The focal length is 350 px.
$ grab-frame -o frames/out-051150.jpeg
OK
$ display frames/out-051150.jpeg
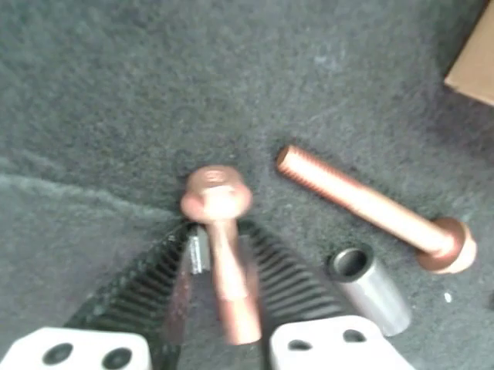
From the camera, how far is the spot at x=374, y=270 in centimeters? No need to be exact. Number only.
11
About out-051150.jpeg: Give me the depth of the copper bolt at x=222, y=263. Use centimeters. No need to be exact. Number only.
10
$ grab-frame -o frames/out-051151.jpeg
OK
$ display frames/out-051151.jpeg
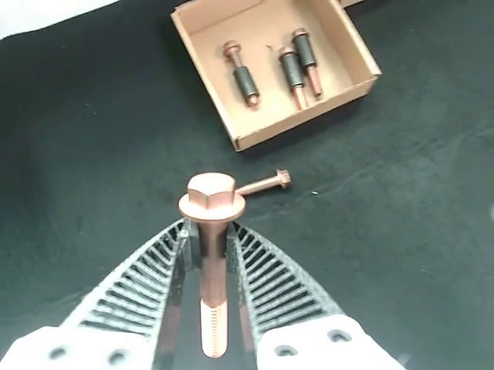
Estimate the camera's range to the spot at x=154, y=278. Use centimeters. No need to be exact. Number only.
10
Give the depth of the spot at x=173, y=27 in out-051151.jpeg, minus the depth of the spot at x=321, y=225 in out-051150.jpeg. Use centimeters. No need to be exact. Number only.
28
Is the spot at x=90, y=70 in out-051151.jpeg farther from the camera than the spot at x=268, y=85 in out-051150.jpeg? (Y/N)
Y.
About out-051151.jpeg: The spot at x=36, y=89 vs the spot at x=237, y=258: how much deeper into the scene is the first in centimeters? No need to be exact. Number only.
27
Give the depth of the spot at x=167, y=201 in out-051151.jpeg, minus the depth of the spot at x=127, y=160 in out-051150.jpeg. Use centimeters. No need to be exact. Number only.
25
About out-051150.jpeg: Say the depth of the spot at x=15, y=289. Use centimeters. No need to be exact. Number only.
12
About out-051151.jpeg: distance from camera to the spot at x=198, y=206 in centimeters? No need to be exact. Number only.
12
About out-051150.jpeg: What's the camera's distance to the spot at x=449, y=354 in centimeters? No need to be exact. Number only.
14
